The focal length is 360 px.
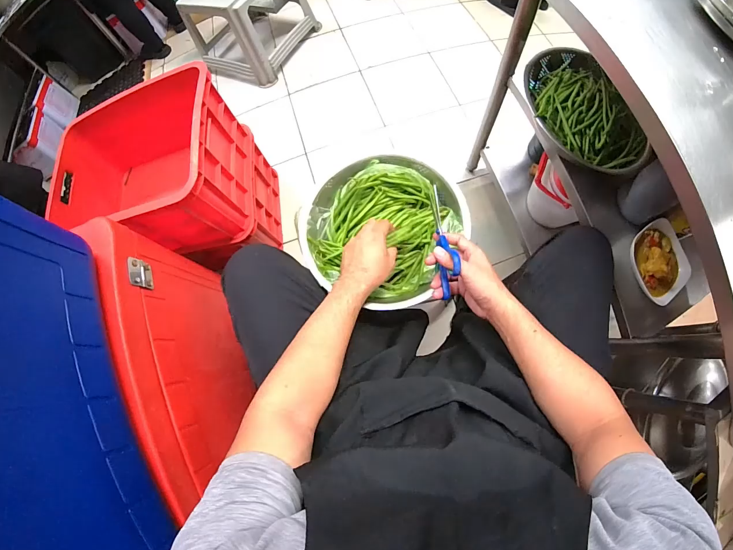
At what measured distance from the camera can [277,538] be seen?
0.219 meters

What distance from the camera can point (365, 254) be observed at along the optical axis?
0.562 metres

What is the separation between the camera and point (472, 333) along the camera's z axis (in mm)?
563

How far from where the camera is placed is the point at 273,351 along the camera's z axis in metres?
0.508

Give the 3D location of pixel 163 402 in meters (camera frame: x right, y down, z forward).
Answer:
(-0.328, 0.208, 0.481)

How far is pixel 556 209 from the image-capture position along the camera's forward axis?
2.489 feet

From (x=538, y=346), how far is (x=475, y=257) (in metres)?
0.164

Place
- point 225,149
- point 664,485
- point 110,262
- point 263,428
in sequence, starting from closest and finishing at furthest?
1. point 664,485
2. point 263,428
3. point 110,262
4. point 225,149

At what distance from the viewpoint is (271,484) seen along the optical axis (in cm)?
29.9

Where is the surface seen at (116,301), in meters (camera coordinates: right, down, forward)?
(-0.387, 0.045, 0.449)

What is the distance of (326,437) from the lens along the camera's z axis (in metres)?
0.454

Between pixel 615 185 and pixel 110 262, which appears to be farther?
pixel 615 185

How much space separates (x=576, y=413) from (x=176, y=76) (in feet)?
4.198

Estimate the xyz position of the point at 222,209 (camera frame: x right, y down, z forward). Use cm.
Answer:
(-32.8, -14.6, 75.5)

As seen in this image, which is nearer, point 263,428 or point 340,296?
point 263,428

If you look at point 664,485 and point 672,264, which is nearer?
point 664,485

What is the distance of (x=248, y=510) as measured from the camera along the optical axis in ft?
0.832

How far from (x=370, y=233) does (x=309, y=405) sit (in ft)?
0.916

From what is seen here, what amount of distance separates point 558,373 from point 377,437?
25.3 centimetres

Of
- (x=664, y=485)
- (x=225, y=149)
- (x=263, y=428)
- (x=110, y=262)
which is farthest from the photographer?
(x=225, y=149)

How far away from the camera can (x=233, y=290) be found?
560 mm

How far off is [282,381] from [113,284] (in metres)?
0.310

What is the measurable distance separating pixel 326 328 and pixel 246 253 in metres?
0.198
